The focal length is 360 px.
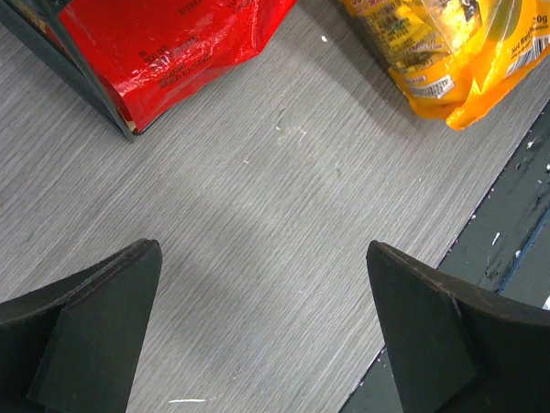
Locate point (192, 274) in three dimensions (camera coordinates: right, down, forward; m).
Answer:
(-0.057, 0.047, 0.246)

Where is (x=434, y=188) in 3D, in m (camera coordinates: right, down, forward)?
(0.133, -0.015, 0.299)

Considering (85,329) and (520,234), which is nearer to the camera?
(85,329)

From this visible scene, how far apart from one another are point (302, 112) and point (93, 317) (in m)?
0.215

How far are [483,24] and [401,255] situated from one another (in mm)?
187

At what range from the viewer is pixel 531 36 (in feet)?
0.754

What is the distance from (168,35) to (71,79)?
61mm

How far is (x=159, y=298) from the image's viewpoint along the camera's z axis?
0.787 ft

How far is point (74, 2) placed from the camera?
6.35 inches

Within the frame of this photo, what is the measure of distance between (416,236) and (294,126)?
13.3 cm

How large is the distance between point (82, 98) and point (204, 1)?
0.346 feet

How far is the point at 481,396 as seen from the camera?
0.241 ft

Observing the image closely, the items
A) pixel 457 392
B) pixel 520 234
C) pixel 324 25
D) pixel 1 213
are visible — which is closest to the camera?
pixel 457 392

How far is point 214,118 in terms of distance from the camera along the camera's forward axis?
0.252 m

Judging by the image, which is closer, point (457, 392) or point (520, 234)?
point (457, 392)

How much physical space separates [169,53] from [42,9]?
9.7cm

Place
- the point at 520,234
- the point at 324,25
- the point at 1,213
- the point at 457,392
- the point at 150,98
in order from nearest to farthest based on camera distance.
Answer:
the point at 457,392 → the point at 150,98 → the point at 1,213 → the point at 324,25 → the point at 520,234

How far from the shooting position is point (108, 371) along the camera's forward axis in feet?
0.331

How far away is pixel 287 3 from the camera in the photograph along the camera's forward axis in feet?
0.698

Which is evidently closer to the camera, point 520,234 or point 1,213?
point 1,213

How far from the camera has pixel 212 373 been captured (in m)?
0.248

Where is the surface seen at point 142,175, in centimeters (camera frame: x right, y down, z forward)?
(-8.8, -2.1, 23.9)

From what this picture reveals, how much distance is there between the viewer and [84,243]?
22.9 centimetres
